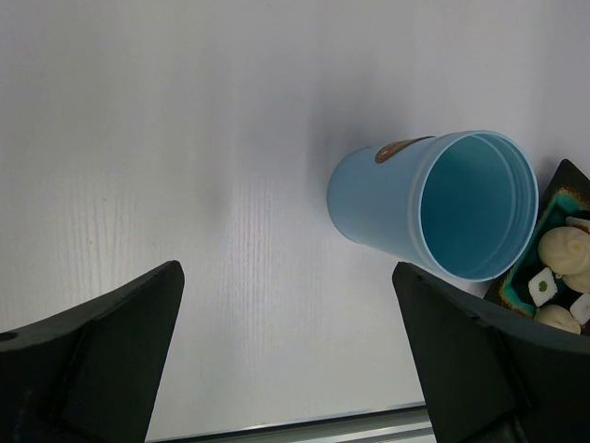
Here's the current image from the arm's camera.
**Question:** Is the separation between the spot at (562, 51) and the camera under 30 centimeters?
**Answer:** no

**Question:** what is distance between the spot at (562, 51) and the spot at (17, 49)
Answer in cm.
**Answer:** about 58.5 centimeters

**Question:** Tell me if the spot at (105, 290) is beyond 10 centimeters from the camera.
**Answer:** yes

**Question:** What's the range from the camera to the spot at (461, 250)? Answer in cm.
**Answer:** about 30.9 centimeters

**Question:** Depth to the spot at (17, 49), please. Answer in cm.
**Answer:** about 29.0 centimeters

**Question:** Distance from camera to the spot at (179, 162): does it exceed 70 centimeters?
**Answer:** no

